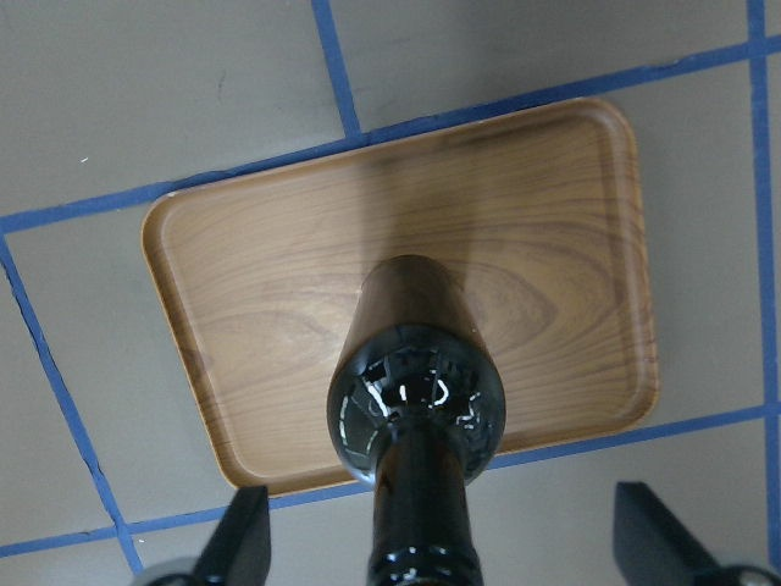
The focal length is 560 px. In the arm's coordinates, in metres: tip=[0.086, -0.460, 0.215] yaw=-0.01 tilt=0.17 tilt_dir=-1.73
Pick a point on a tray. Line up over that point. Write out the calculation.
Tray: pixel (521, 200)
Going straight down, the gripper lands at: (437, 497)
Gap right in the picture ≈ 0.062 m
Gap up in the picture ≈ 0.059 m
Picture right, in the arm's axes = (cos(yaw), sin(yaw)) = (cos(-0.01), sin(-0.01)) = (1.000, -0.010)
Picture up, in the arm's axes = (-sin(yaw), cos(yaw)) = (0.010, 1.000)
Move = gap right * picture right + gap up * picture up = 0.062 * (1.000, -0.010) + 0.059 * (0.010, 1.000) = (0.063, 0.058) m
Target = tip + move = (0.086, -0.460) + (0.063, 0.058) = (0.149, -0.402) m
Distance to move = sqrt(0.063^2 + 0.058^2) = 0.086 m
Lined up before moving (within 0.02 m)? 0.086 >= 0.02, so no
